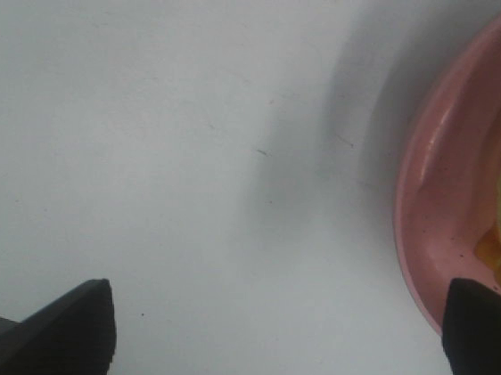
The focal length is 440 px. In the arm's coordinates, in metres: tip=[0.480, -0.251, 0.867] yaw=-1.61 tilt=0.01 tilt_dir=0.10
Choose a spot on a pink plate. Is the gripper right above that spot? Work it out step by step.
Pink plate: pixel (472, 115)
Spot straight below the gripper: (275, 180)
Gap right in the image ~ 0.093 m
Gap up in the image ~ 0.036 m
Image right, in the arm's axes = (cos(yaw), sin(yaw)) = (cos(-1.61), sin(-1.61)) = (-0.039, -0.999)
Image up, in the arm's axes = (-sin(yaw), cos(yaw)) = (0.999, -0.039)
Move = gap right * image right + gap up * image up = 0.093 * (-0.039, -0.999) + 0.036 * (0.999, -0.039) = (0.032, -0.094) m
New position = tip + move = (0.480, -0.251) + (0.032, -0.094) = (0.512, -0.345) m
Distance to move = sqrt(0.032**2 + (-0.094)**2) = 0.099 m
Lined up (within 0.02 m)? 0.099 >= 0.02, so no
